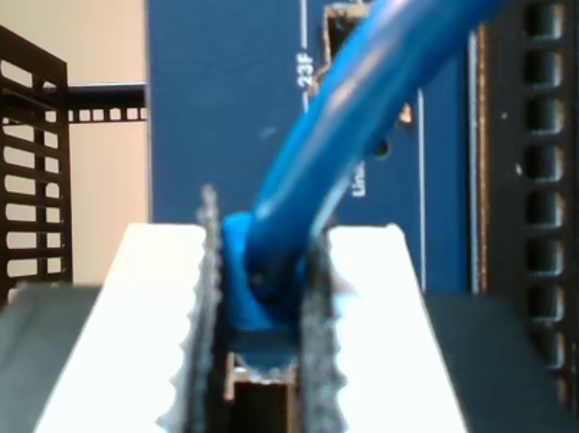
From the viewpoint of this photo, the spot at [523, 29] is 0.110m away.
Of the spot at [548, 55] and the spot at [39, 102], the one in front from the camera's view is the spot at [548, 55].
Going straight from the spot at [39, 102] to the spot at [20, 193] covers 0.083m.
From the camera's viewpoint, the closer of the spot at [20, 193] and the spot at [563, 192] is the spot at [563, 192].
